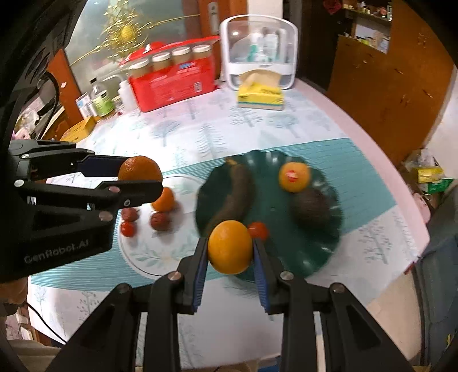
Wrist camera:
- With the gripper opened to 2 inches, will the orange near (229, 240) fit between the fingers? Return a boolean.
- true
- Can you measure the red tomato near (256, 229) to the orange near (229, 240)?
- The orange near (229, 240) lies at a distance from the red tomato near (256, 229) of about 5.3 inches.
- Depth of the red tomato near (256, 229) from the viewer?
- From the viewpoint of this photo, the red tomato near (256, 229) is 9.2 inches away.
